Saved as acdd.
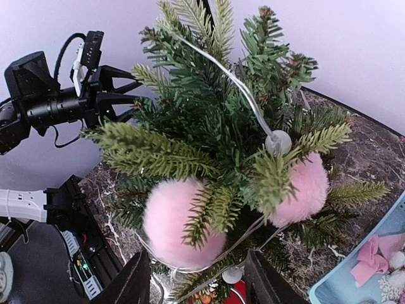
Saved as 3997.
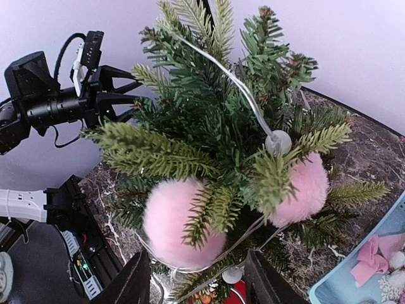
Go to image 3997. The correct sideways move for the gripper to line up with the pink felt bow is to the right.
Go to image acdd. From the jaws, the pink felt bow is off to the right as seen in the photo.
